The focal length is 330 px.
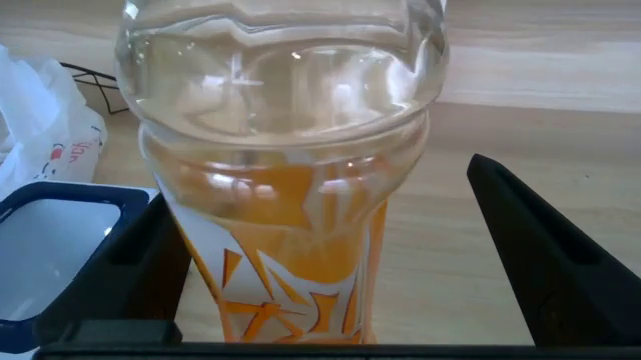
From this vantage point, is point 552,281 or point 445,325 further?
point 445,325

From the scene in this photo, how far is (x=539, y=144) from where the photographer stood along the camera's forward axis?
35.9 cm

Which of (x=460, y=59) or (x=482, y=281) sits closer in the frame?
(x=482, y=281)

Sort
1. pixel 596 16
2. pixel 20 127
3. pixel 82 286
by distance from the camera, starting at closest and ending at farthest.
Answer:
pixel 82 286 < pixel 20 127 < pixel 596 16

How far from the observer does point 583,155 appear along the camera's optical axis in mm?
340

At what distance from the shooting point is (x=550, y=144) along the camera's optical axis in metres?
0.358

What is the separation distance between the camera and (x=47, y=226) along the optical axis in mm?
184

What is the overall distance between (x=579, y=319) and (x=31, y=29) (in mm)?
726

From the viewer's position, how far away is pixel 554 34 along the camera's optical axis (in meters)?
0.383

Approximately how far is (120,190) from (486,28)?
0.427 metres

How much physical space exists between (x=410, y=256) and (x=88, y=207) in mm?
213

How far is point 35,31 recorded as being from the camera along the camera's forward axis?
0.515m

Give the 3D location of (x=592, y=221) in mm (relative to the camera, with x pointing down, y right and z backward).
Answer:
(34, 227, -271)

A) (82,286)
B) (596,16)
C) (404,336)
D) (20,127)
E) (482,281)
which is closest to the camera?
(82,286)

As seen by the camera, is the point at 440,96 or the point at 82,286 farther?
the point at 440,96

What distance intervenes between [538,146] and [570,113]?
0.108m

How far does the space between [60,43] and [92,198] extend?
1.588ft

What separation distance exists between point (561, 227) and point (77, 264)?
204mm

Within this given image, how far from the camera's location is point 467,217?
273mm

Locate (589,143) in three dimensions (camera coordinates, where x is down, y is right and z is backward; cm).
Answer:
(-4.0, 29.6, -35.8)

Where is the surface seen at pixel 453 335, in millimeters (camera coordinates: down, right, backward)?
(93, 80, -195)

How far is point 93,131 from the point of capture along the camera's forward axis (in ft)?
1.149

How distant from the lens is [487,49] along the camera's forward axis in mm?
409
